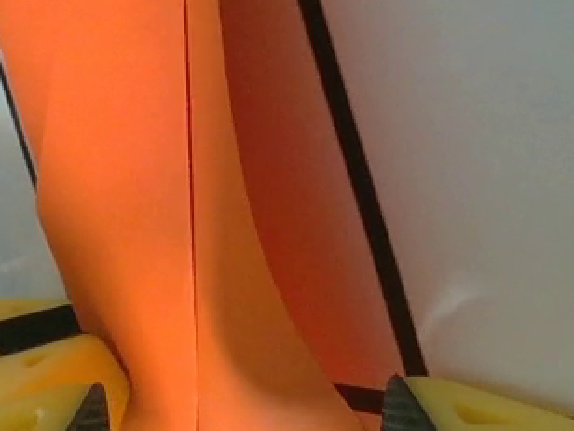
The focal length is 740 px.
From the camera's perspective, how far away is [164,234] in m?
0.117

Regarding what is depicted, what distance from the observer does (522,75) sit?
0.253 ft

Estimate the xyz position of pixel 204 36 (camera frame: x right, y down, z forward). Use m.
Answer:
(-0.011, -0.024, 0.096)

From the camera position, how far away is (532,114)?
0.256 feet

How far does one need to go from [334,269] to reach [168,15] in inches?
1.67

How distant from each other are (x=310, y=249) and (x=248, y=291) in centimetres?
1.1

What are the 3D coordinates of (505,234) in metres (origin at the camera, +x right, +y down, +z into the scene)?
(0.024, 0.002, 0.085)

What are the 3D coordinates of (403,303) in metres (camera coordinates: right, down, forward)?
(0.015, 0.011, 0.099)

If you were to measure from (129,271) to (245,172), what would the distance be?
3.0 cm

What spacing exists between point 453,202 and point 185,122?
1.54 inches

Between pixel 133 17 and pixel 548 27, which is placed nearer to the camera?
pixel 548 27

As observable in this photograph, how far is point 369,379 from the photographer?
0.356 ft

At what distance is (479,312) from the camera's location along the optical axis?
91mm

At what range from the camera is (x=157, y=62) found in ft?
0.342

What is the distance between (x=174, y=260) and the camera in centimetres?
11.8

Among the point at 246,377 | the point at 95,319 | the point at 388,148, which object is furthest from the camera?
the point at 95,319

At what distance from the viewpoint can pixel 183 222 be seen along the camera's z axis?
0.113m

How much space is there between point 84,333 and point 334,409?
7.1cm

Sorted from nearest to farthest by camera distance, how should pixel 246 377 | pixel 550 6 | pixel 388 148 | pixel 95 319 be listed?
pixel 550 6 → pixel 388 148 → pixel 246 377 → pixel 95 319

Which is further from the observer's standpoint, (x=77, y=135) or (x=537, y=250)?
(x=77, y=135)

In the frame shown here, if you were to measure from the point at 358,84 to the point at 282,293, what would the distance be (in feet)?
0.125

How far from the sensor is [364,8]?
8.8cm

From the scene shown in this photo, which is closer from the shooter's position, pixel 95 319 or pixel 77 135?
pixel 77 135
